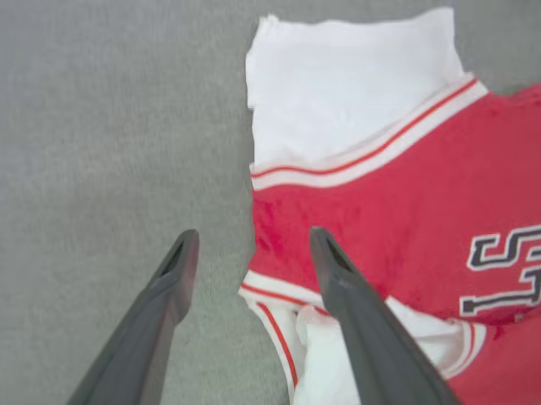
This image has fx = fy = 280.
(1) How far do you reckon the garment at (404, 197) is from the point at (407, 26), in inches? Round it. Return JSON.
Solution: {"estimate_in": 5}
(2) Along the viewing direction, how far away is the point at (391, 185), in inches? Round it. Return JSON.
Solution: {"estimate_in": 8}
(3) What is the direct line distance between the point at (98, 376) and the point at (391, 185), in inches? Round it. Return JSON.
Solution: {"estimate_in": 7}
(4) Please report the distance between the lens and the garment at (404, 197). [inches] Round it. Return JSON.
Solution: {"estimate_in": 8}
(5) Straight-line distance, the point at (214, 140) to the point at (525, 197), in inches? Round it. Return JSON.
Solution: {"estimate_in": 9}
